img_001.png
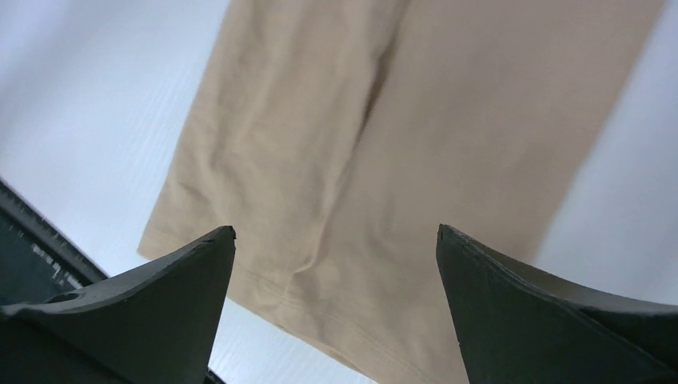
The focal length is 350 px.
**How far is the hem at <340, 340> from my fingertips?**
10 cm.

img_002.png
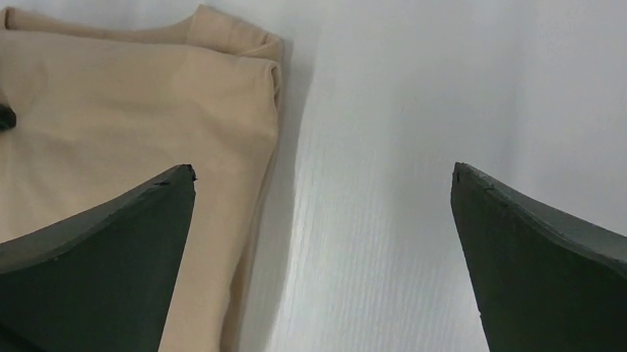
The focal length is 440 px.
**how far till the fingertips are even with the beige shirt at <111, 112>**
12 cm.

